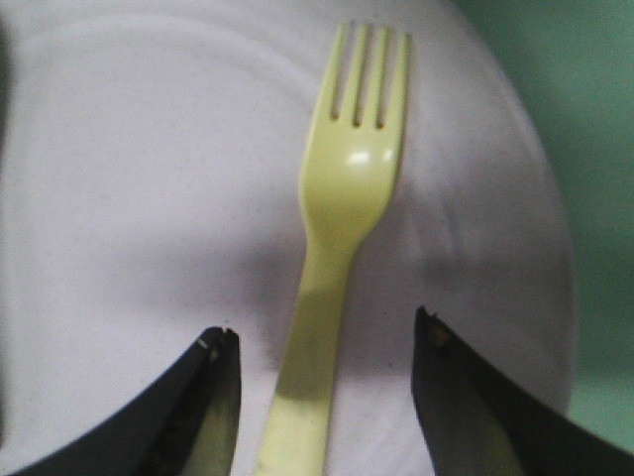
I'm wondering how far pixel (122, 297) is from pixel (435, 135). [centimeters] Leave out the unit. 10.3
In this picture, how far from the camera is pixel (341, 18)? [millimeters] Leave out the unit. 129
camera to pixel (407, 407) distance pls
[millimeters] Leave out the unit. 145
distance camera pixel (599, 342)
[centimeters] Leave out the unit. 13.7
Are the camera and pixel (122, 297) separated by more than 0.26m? No.
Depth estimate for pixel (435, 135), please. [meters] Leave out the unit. 0.132
